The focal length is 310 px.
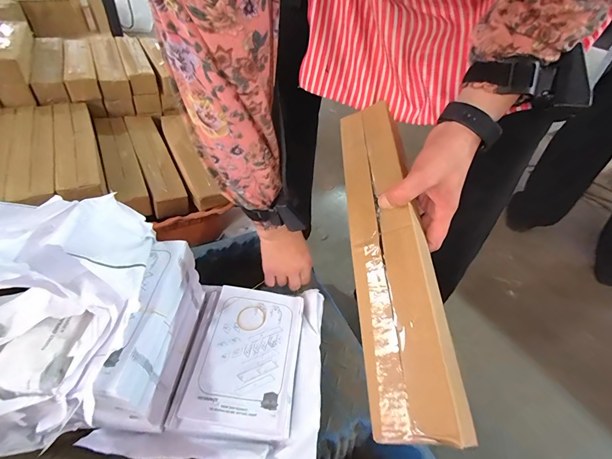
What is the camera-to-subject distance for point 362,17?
0.44m

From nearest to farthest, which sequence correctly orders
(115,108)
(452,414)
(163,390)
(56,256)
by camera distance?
(452,414), (56,256), (163,390), (115,108)

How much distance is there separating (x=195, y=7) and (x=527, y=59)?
30.9 centimetres

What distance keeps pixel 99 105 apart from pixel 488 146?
98.3 cm

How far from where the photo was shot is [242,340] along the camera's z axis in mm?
490

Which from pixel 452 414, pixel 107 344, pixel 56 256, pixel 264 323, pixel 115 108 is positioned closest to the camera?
pixel 452 414

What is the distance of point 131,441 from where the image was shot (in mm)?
388

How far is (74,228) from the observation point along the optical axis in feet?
1.13

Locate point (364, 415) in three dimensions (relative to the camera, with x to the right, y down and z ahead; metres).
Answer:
(0.087, 0.275, 0.455)

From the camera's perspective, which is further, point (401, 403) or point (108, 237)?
point (108, 237)

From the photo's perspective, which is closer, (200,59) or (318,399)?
(200,59)

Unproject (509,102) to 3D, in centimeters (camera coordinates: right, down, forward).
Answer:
(21.5, -13.4, 32.5)

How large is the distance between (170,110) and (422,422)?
1062 mm

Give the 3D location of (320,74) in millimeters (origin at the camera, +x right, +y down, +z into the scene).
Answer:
(23, -240, 476)

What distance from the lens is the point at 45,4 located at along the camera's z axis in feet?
4.71

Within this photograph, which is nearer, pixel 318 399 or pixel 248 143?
pixel 248 143

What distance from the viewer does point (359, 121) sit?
0.46 metres

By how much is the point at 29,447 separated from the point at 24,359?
140 millimetres

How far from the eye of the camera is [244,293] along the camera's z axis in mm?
549

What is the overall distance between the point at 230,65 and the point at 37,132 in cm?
74.4

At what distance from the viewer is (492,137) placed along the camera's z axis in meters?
0.34

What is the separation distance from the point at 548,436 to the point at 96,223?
972mm

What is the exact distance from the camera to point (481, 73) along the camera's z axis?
1.097 ft
